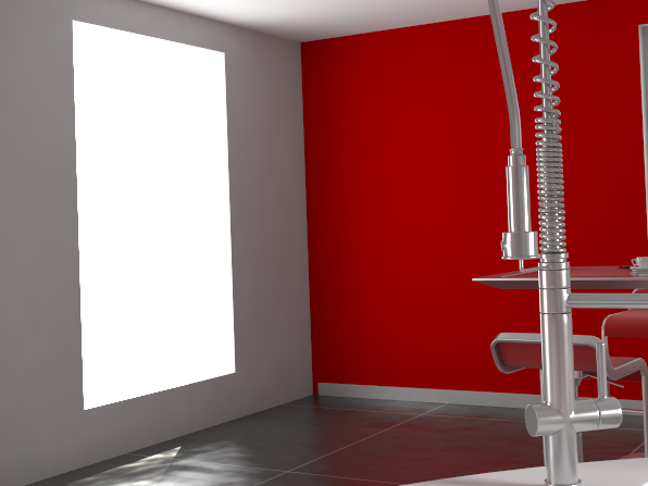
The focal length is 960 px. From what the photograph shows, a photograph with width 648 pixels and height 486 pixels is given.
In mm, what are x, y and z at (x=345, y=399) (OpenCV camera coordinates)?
(155, 1108, 6898)

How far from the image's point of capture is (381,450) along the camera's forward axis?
531 centimetres

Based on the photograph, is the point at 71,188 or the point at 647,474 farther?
the point at 71,188

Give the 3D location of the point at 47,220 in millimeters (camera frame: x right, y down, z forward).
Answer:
(-1430, -122, 5114)

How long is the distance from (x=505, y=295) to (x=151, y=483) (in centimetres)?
263

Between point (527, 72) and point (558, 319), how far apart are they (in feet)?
17.0

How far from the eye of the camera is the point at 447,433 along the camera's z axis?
5.65 meters

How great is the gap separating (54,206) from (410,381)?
279 centimetres

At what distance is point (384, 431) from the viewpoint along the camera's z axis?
580 cm

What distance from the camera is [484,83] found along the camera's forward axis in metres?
6.33

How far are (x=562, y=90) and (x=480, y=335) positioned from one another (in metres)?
1.70

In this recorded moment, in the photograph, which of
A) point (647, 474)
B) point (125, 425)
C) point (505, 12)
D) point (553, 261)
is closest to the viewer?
point (553, 261)

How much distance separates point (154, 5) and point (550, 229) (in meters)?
4.96

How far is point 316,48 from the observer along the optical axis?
7.04 metres

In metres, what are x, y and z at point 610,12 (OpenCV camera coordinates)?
(1.79, -1.44, 5.86)

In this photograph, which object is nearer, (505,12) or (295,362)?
(505,12)

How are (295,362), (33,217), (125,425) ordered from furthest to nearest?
(295,362), (125,425), (33,217)

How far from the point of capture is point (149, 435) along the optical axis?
5725 millimetres

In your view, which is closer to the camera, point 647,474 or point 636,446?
point 647,474

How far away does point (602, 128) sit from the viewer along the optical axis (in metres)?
5.91

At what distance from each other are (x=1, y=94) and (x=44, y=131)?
12.1 inches

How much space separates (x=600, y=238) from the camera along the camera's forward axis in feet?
19.5

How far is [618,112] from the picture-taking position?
586 cm
